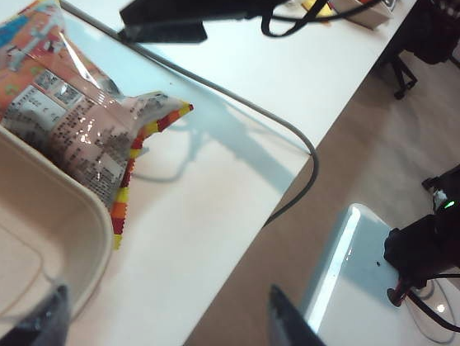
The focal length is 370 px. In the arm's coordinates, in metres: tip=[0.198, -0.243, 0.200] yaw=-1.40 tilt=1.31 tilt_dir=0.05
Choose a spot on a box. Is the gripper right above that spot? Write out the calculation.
Box: pixel (7, 239)
Spot straight below the gripper: below the image
Error right in the image ≈ -0.057 m
Error up in the image ≈ 0.090 m
Image right, in the arm's axes = (cos(yaw), sin(yaw)) = (cos(-1.40), sin(-1.40)) = (0.170, -0.985)
Image up, in the arm's axes = (-sin(yaw), cos(yaw)) = (0.985, 0.170)
Move = error right × image right + error up × image up = -0.057 × (0.170, -0.985) + 0.090 × (0.985, 0.170) = (0.079, 0.071) m
Target = tip + move = (0.198, -0.243) + (0.079, 0.071) = (0.277, -0.172) m
Distance to move = √(0.079² + 0.071²) = 0.106 m
Lined up (within 0.02 m)? 0.106 ≥ 0.02, so no
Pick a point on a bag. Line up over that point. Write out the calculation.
Bag: pixel (57, 107)
Spot straight below the gripper: below the image
Error right in the image ≈ -0.054 m
Error up in the image ≈ 0.147 m
Image right, in the arm's axes = (cos(yaw), sin(yaw)) = (cos(-1.40), sin(-1.40)) = (0.170, -0.985)
Image up, in the arm's axes = (-sin(yaw), cos(yaw)) = (0.985, 0.170)
Move = error right × image right + error up × image up = -0.054 × (0.170, -0.985) + 0.147 × (0.985, 0.170) = (0.136, 0.078) m
Target = tip + move = (0.198, -0.243) + (0.136, 0.078) = (0.334, -0.165) m
Distance to move = √(0.136² + 0.078²) = 0.157 m
Lined up to begin with (within 0.02 m)? 0.157 ≥ 0.02, so no
